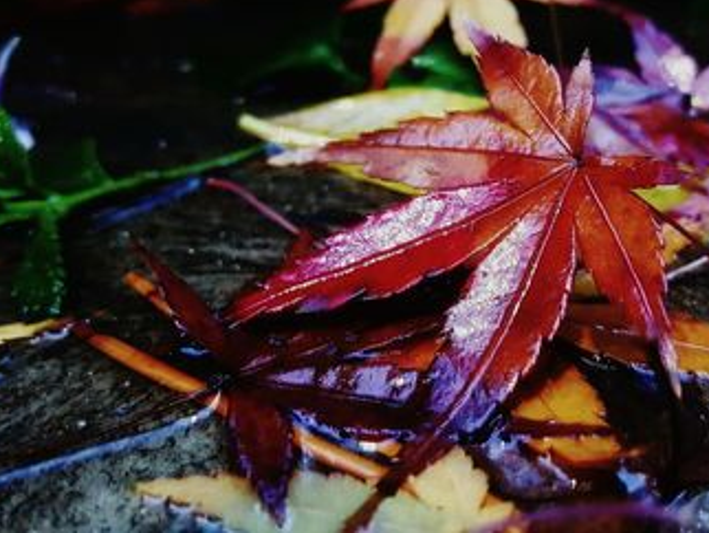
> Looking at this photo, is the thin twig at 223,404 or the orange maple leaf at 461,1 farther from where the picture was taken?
orange maple leaf
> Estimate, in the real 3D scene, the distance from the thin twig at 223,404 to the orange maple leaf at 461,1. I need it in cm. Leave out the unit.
11.1
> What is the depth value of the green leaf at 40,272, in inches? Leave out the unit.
6.4
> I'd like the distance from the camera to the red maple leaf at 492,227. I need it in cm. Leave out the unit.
14.4
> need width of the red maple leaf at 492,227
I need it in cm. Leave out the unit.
5.6
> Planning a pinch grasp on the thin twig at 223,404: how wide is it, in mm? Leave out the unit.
2
